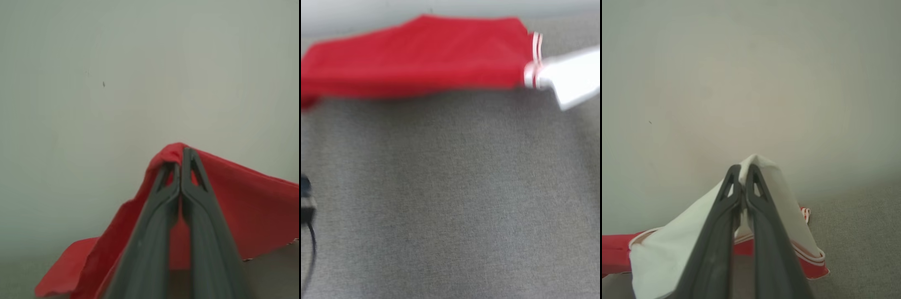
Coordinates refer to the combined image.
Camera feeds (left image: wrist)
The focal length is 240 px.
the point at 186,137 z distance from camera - 49.7 cm.
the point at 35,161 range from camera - 40.9 cm.
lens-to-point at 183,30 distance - 41.7 cm.
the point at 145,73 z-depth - 42.0 cm.
